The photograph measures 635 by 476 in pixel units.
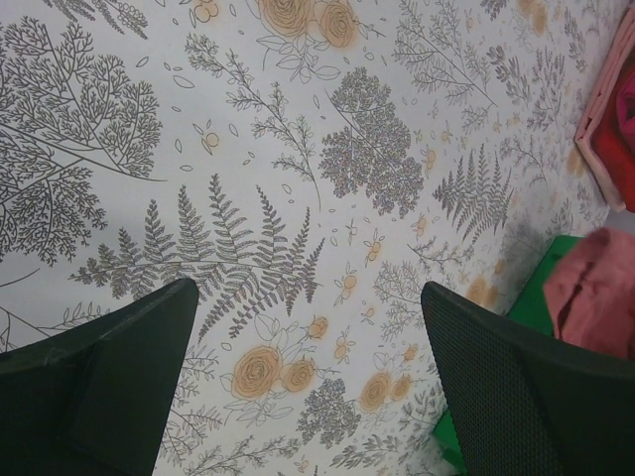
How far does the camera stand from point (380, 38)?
271 millimetres

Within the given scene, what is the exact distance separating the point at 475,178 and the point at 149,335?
364 mm

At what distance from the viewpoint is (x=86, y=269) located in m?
0.189

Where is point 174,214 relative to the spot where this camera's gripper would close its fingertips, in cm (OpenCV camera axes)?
(-7.2, -3.3, 6.1)

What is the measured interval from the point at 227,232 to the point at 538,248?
0.472m

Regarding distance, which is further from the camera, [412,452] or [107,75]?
[412,452]

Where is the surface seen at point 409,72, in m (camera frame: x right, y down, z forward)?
(0.076, -0.130, 0.297)

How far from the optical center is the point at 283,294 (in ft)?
0.885

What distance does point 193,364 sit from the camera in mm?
239

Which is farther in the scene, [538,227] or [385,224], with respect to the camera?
[538,227]

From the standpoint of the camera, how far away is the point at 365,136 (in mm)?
284

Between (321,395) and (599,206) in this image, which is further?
(599,206)

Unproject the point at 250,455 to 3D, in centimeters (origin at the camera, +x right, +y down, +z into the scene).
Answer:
(-4.4, 15.8, 28.6)

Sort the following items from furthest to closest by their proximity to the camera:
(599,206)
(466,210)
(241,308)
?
(599,206) > (466,210) > (241,308)

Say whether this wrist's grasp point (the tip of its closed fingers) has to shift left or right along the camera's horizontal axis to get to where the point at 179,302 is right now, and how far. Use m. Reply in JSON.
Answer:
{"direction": "left", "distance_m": 0.043}

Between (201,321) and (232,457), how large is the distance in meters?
0.113

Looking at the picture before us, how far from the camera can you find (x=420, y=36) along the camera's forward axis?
295 mm

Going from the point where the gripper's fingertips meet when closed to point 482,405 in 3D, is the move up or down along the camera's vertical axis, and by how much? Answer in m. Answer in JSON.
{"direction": "down", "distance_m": 0.023}

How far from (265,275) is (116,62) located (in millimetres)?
144

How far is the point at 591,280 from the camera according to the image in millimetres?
425

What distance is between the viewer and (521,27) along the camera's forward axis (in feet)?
1.249

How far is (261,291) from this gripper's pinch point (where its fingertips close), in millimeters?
113

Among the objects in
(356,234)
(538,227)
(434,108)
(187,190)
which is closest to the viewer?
(187,190)

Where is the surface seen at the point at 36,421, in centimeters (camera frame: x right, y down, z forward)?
(-4.6, 3.0, 6.4)

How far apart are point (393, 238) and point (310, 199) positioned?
0.100 m

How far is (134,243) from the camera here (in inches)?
7.90

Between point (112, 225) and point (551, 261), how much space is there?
557 millimetres
